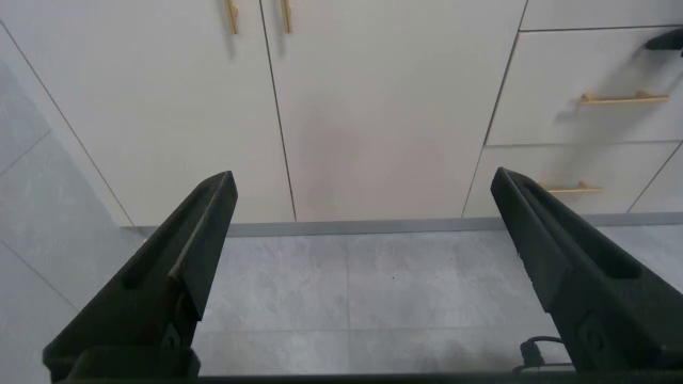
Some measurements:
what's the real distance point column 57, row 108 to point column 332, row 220 ~23.3 inches
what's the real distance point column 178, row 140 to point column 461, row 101 ~21.7 inches
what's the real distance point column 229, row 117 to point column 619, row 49 ~27.7 inches
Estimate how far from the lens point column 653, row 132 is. ~28.3 inches
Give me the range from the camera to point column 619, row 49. ~23.2 inches
